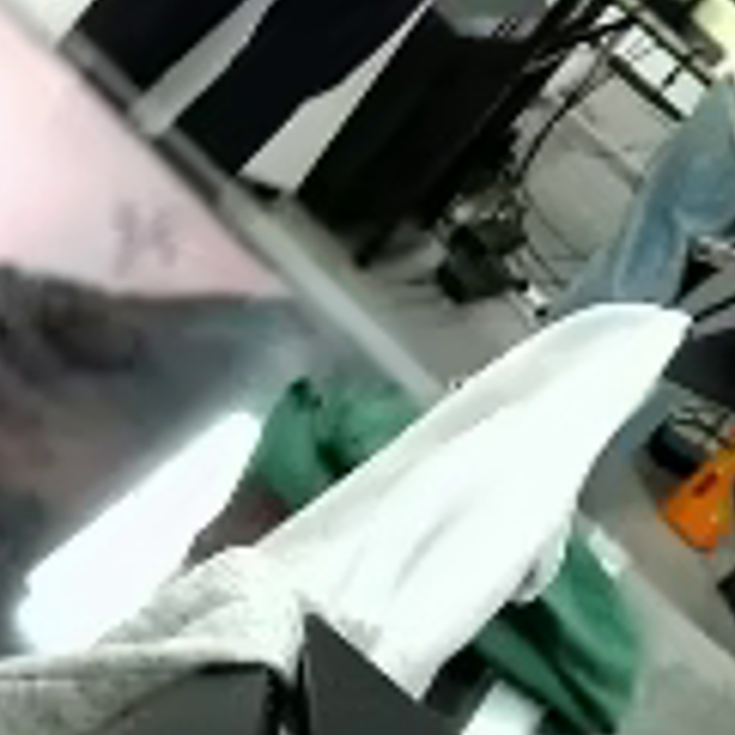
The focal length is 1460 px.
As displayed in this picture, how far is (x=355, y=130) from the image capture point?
9.477 ft

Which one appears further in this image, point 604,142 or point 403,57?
point 604,142

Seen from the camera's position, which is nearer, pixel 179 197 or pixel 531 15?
pixel 179 197

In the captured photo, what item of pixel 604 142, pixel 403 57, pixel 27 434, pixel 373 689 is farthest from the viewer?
pixel 604 142

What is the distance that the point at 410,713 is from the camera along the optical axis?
5.29 inches

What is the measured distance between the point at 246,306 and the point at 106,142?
0.657 feet

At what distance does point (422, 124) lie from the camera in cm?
292.8

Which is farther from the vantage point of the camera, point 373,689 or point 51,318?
point 51,318

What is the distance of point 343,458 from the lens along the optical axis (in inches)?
41.47

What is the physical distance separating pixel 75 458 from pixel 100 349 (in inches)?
4.74

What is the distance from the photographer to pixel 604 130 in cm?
391.1

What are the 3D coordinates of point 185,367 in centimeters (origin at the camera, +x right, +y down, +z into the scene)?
(-13.8, 0.0, 110.6)

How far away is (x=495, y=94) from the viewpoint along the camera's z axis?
288.4cm

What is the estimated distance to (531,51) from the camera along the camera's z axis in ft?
9.51

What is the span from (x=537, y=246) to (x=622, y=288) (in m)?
1.01

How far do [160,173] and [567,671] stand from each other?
55.5 centimetres

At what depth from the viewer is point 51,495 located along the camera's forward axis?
36.65 inches

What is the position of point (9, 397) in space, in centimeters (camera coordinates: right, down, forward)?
(-24.1, 2.0, 97.1)

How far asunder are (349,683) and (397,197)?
2.88 m

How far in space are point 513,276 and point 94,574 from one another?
244.1 centimetres

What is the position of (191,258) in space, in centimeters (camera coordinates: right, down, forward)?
(-14.7, -9.1, 121.6)

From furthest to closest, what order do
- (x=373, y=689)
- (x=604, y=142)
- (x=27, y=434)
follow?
(x=604, y=142) → (x=27, y=434) → (x=373, y=689)

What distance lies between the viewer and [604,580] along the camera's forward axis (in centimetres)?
112.7
